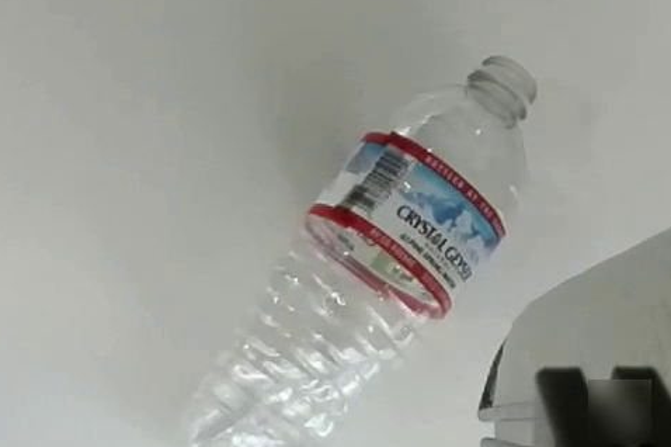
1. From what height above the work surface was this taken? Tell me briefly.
The camera is 40.4 cm above the work surface.
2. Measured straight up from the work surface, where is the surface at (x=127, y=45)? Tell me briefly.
Measured up from the work surface, the surface at (x=127, y=45) is at 0.0 cm.
